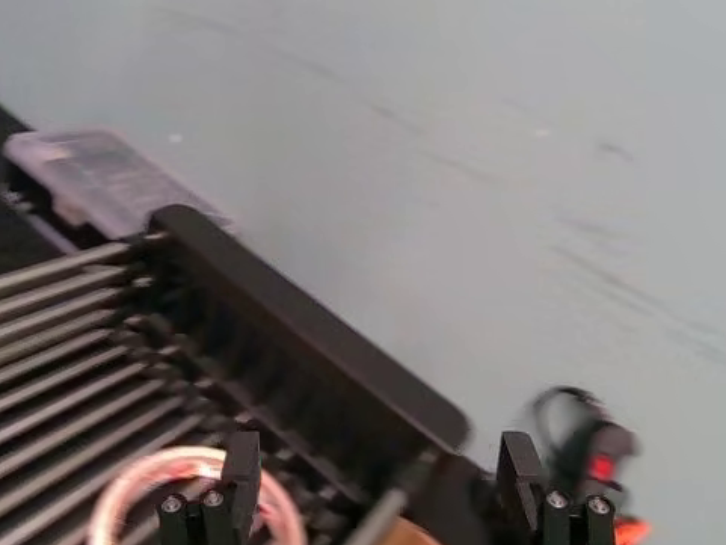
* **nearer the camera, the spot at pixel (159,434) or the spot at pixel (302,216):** The spot at pixel (159,434)
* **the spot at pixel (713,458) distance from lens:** 32.3 centimeters
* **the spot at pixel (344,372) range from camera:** 29.7 centimeters
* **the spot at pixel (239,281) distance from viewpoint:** 32.2 centimeters
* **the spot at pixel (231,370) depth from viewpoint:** 35.0 centimeters
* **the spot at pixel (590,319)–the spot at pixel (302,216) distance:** 20.4 centimeters
